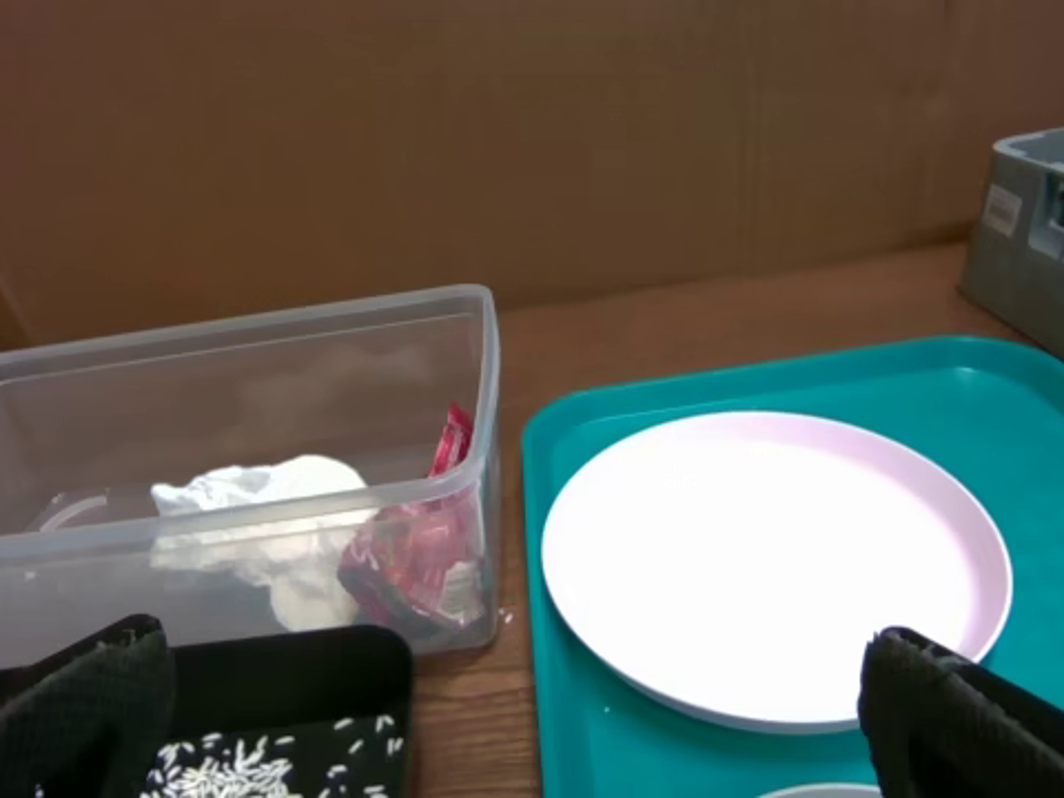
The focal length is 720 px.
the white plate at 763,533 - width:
17.9 cm
